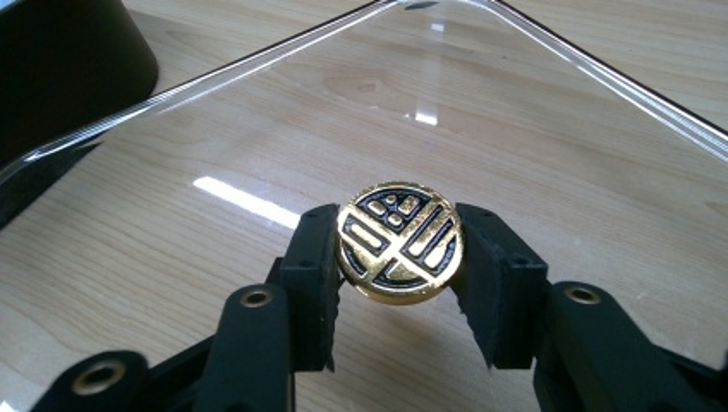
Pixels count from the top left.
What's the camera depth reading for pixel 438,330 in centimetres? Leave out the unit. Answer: 13.1
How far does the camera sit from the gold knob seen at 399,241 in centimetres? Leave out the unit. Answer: 9.0
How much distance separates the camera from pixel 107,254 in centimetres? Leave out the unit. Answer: 15.3
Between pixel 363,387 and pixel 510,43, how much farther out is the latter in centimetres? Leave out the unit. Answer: 8.5
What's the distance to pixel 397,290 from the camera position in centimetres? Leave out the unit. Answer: 8.5
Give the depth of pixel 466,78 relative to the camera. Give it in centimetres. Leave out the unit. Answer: 19.6
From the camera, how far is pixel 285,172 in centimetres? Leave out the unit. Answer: 17.0
